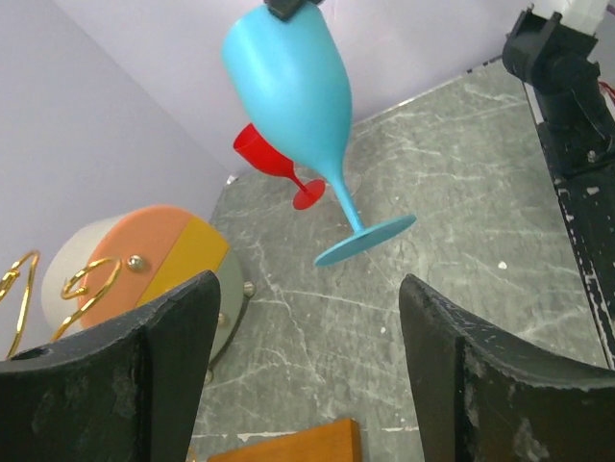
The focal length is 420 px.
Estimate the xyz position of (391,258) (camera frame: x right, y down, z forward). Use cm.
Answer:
(11.7, 3.8, 57.1)

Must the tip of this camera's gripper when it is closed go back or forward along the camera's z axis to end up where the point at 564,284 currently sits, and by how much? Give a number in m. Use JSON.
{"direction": "forward", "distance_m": 0.256}

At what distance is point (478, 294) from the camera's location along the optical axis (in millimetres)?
458

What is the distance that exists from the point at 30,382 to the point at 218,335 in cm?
59.9

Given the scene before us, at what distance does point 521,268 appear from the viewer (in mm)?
445

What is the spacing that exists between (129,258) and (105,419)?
0.510 metres

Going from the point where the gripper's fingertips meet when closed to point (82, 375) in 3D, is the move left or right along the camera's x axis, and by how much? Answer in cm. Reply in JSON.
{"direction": "left", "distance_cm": 3.7}

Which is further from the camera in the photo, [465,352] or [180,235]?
[180,235]

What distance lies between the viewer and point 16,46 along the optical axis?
29.20 inches

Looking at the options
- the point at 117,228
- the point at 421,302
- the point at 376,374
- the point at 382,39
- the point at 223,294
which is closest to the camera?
the point at 421,302

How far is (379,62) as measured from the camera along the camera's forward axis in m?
0.805

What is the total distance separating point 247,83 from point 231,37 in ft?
0.110

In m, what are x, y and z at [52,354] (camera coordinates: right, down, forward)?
(-0.048, 0.024, 0.080)

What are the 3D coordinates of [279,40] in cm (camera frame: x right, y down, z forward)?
(-1.8, -12.2, 26.8)

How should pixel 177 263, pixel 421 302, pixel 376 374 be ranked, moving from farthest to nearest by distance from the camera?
pixel 177 263, pixel 376 374, pixel 421 302

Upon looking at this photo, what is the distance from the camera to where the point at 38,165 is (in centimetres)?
71.6

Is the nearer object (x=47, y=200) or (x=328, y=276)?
(x=328, y=276)

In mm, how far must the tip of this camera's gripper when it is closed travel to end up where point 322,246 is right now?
530

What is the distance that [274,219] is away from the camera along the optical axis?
81.8 cm

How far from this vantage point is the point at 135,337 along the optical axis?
0.294ft

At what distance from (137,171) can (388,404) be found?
2.261 ft

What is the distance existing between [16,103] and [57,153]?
0.318 feet

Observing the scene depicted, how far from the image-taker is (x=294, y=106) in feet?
0.883

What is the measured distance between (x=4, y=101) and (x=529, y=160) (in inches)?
32.24

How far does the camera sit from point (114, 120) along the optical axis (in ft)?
2.824

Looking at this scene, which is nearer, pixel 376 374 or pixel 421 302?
pixel 421 302

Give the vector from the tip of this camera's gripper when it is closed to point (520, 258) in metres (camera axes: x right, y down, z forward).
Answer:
(0.239, 0.012, 0.304)
